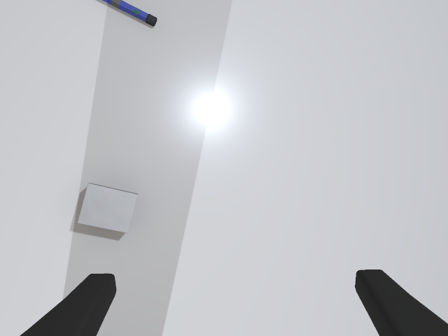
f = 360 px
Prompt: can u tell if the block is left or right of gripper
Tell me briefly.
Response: Left, judging by the image.

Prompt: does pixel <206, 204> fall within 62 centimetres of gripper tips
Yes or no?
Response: yes

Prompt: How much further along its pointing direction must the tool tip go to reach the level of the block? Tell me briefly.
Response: 24.2 centimetres or so.

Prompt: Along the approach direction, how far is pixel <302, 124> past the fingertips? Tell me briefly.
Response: Roughly 36.0 centimetres.

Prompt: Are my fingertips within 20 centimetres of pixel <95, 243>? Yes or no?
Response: no

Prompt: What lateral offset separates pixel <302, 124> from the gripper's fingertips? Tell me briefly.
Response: Should be 8.7 centimetres right.

